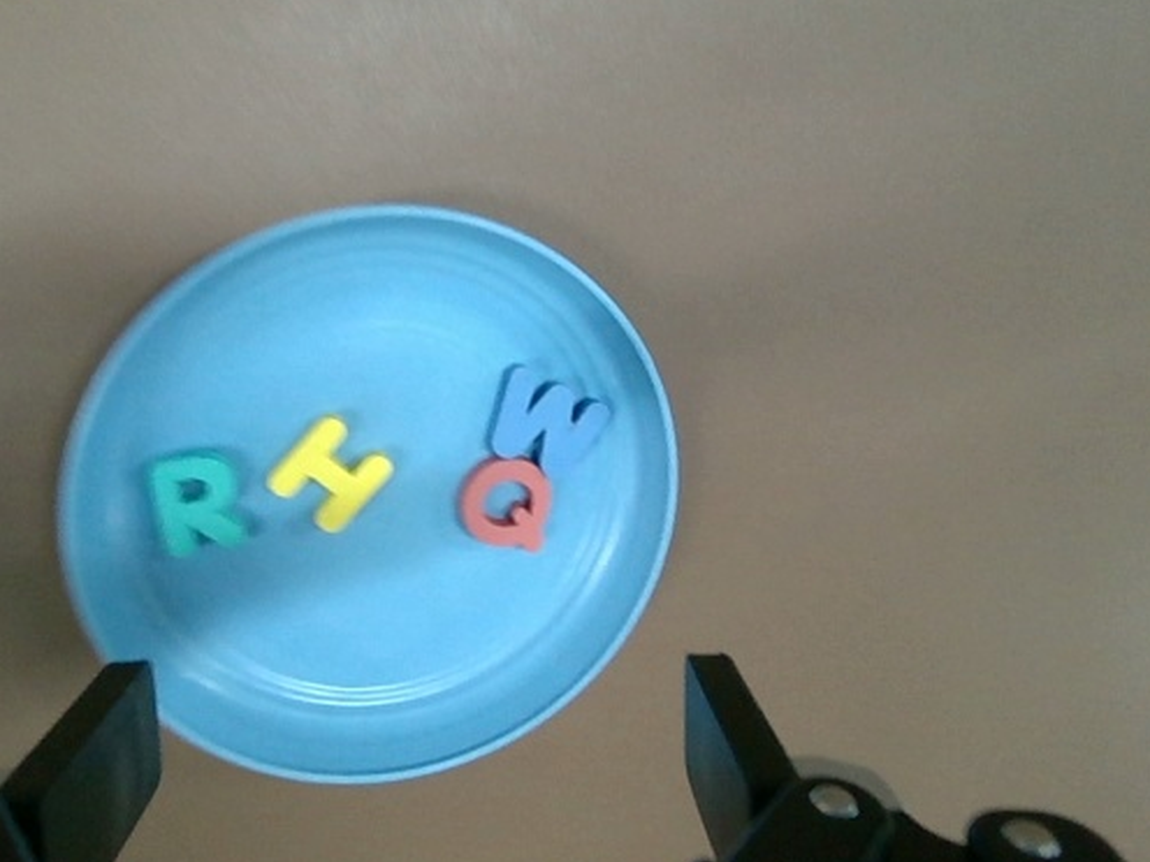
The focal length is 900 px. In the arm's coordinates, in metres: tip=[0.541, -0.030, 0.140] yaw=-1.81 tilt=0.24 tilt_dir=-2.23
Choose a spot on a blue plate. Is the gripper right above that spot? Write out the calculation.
Blue plate: pixel (381, 649)
Going straight down, the gripper lands at: (351, 432)
Offset right in the image ≈ 0.007 m
Offset up in the image ≈ -0.081 m
Image right, in the arm's axes = (cos(yaw), sin(yaw)) = (cos(-1.81), sin(-1.81)) = (-0.237, -0.972)
Image up, in the arm's axes = (-sin(yaw), cos(yaw)) = (0.972, -0.237)
Move = offset right × image right + offset up × image up = 0.007 × (-0.237, -0.972) + (-0.081) × (0.972, -0.237) = (-0.080, 0.012) m
Target = tip + move = (0.541, -0.030) + (-0.080, 0.012) = (0.461, -0.018) m
Length of the move = √((-0.080)² + 0.012²) = 0.081 m
Lined up (within 0.02 m)? 0.081 ≥ 0.02, so no
